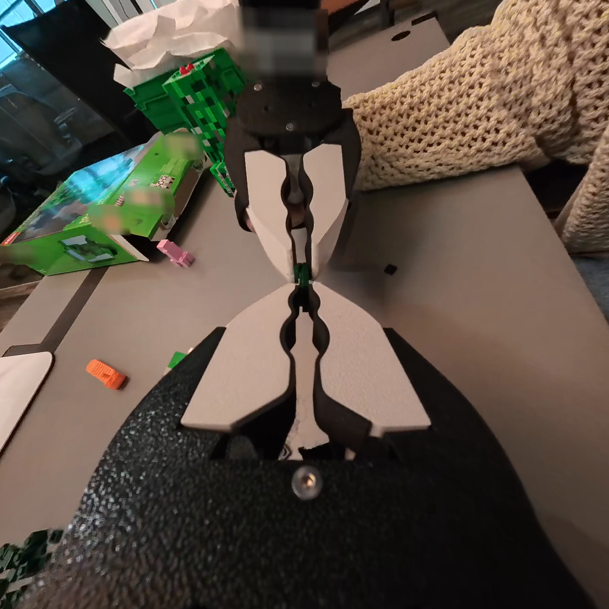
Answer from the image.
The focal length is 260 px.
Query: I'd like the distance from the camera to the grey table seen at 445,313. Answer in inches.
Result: 7.7 inches.
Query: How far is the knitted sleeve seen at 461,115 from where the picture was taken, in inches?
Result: 9.0 inches.
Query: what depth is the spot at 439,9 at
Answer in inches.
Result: 87.2 inches.
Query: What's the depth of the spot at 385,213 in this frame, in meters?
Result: 0.270 meters.
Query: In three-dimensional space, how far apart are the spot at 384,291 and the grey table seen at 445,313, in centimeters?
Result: 5.0 centimeters.
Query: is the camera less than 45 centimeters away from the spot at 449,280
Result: Yes.
